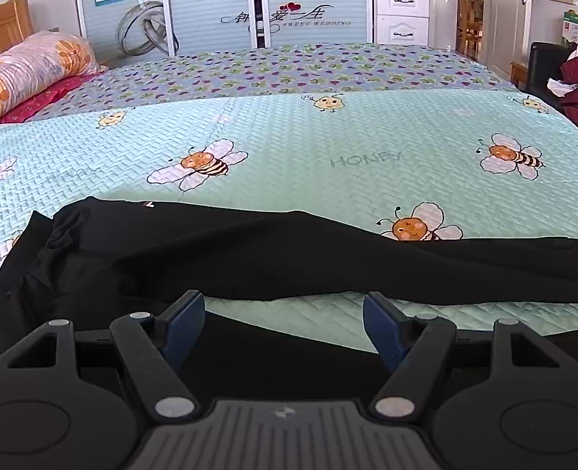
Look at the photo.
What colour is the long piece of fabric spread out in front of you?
Black
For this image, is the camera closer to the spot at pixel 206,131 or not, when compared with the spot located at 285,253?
No
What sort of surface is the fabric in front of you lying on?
It's lying on what looks like a bed covered with a bee-patterned sheet.
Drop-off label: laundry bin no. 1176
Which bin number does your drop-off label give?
The label gives bin number 1176.
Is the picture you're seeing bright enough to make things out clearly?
Yes, the scene is brightly and evenly lit.
